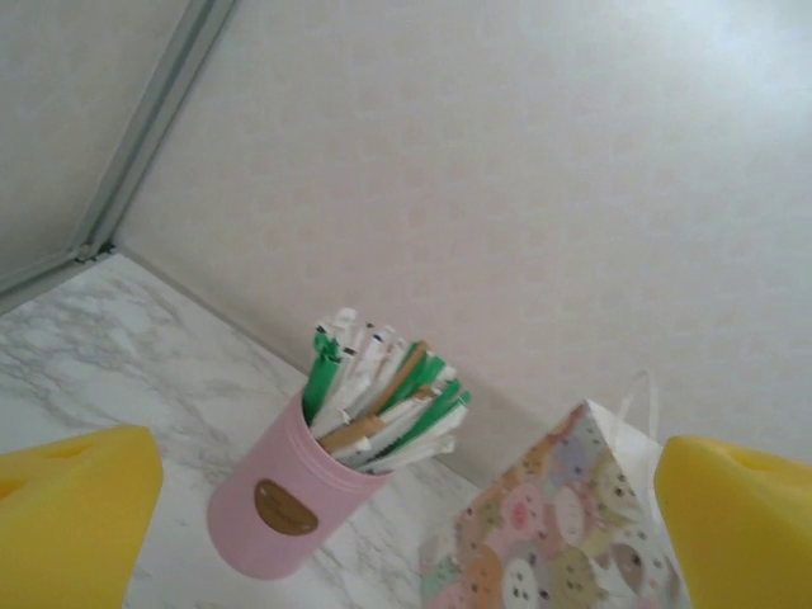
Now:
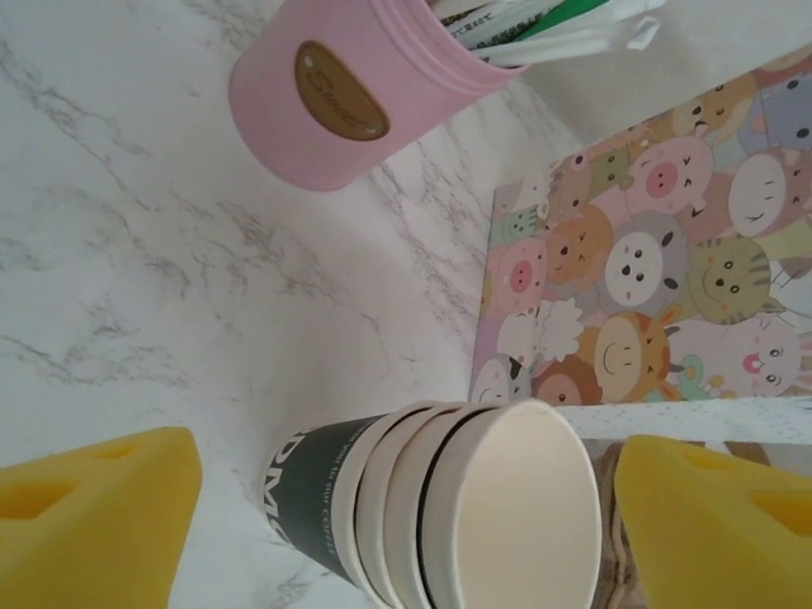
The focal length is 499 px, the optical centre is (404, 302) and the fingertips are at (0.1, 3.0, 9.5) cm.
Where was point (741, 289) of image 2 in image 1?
[583, 587]
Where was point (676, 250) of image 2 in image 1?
[540, 567]
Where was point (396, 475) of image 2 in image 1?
out of view
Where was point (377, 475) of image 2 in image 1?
out of view
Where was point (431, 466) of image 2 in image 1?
out of view
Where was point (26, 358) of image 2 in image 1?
out of view
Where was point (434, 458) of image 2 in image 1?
out of view
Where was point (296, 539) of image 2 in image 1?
out of view
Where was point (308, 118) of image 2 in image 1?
[265, 527]
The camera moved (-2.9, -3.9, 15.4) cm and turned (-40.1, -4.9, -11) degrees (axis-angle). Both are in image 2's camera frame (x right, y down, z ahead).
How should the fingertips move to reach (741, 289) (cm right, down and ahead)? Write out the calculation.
In image 1: (583, 587)
Lens distortion: small
Without the rotation = (583, 587) rotated by (40.1, 4.9, 11) degrees = (585, 244)
Parallax in x = 585 - 741 = -156 px
Pixels from centre = 585 - 404 = 181 px
Depth = (focal length * move right - pixels from centre * move ahead) / parallax = (499 * (-2.9) - 181 * 15.4) / (-156) = (-1447.1 - 2787.4) / (-156) = -4234.5 / (-156) = 27.1 cm
Right of the camera ≈ 18.6 cm
Down from the camera ≈ -0.7 cm
Offset = (right, down, depth) - fingertips = (18.6, -0.7, 27.1) - (0.1, 3.0, 9.5) = (18.5, -3.7, 17.6) cm
Would closing now pinch that exact spot? no
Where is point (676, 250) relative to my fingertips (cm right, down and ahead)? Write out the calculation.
In image 1: (540, 567)
Lens distortion: small
Without the rotation = (540, 567) rotated by (40.1, 4.9, 11) degrees = (554, 221)
Parallax in x = 554 - 676 = -122 px
Pixels from centre = 554 - 404 = 150 px
Depth = (focal length * move right - pixels from centre * move ahead) / parallax = (499 * (-2.9) - 150 * 15.4) / (-122) = (-1447.1 - 2310) / (-122) = -3757.1 / (-122) = 30.8 cm
Right of the camera ≈ 17.0 cm
Down from the camera ≈ -3.2 cm
Offset = (right, down, depth) - fingertips = (17.0, -3.2, 30.8) - (0.1, 3.0, 9.5) = (16.9, -6.2, 21.3) cm
Would closing now pinch that exact spot? no
